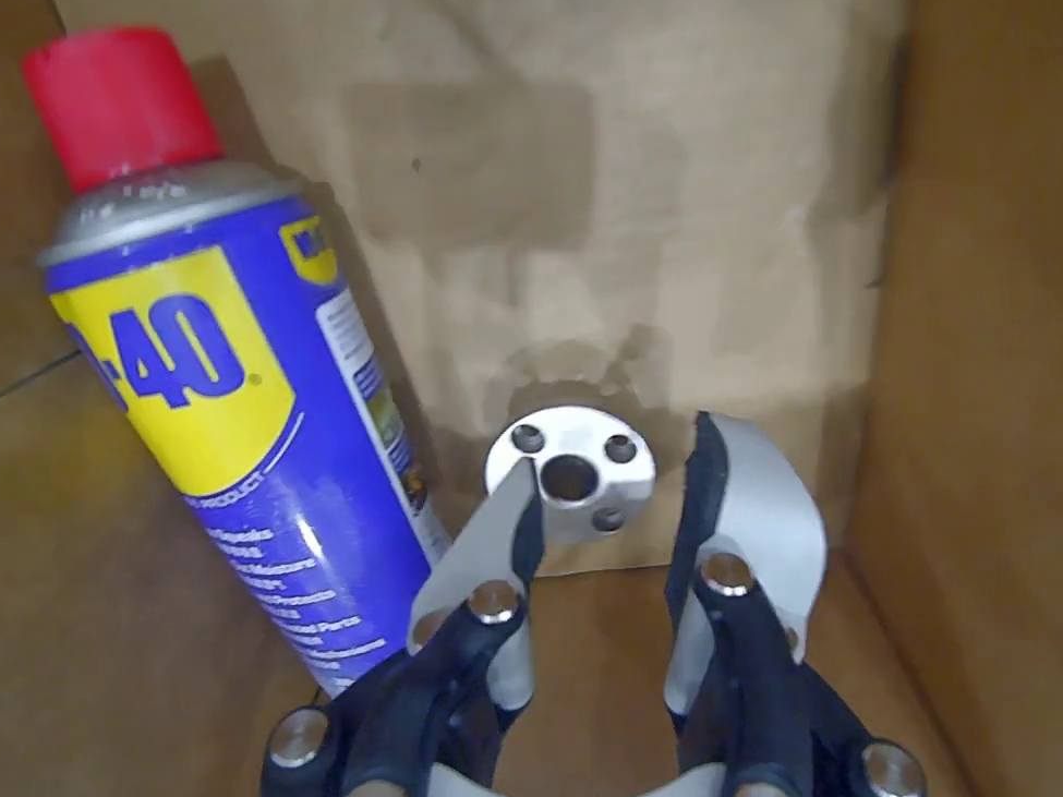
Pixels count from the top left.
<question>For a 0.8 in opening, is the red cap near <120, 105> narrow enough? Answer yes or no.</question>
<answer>No.</answer>
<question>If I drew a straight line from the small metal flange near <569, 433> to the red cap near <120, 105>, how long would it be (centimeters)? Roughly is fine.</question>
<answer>13 cm.</answer>
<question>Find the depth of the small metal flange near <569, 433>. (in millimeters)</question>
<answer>174 mm.</answer>
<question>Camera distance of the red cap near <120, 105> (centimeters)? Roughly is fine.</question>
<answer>10 cm.</answer>
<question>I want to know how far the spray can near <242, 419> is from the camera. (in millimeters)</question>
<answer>122 mm.</answer>
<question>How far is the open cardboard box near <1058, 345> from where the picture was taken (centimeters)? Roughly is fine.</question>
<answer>9 cm.</answer>
